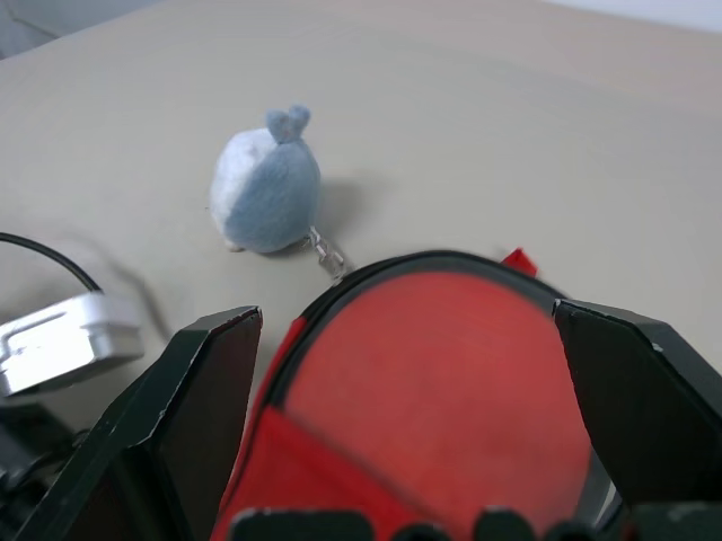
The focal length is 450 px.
Please report the distance between the lens and the surface at (97,247). Reply in plain English. -> Maybe 12.9 in.
depth of the surface at (54,308)
Reply in plain English. -> Its depth is about 6.9 in.
What's the depth of the surface at (345,245) in this frame? Reply in plain English. -> I'd say 12.1 in.
Estimate how far the surface at (481,283) lies from the surface at (307,173) in the physical scene. Reply in plain English. -> I'd say 5.0 in.
Tell me if the surface at (581,315) is farther away than the surface at (464,242). -> no
In this picture, how far from the camera is the surface at (481,283)? Reply in plain English. -> 10.5 in from the camera.
What's the depth of the surface at (307,173) in this frame? Reply in plain English. -> It's roughly 11.0 in from the lens.
